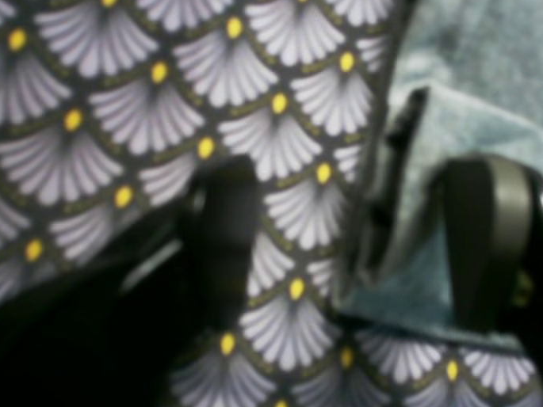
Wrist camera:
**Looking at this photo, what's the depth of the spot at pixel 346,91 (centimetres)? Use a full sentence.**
The distance from the camera to the spot at pixel 346,91 is 13.8 cm.

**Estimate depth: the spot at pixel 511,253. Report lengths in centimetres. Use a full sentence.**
The spot at pixel 511,253 appears at a camera distance of 7.5 cm.

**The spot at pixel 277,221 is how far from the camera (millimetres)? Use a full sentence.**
Seen from the camera, the spot at pixel 277,221 lies at a depth of 137 mm.

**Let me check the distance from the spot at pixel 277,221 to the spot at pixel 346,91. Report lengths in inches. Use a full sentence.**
The distance of the spot at pixel 277,221 from the spot at pixel 346,91 is about 1.9 in.

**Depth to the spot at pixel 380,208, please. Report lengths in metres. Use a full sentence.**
The estimated depth of the spot at pixel 380,208 from the camera is 0.124 m.

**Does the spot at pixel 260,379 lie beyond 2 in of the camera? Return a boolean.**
True

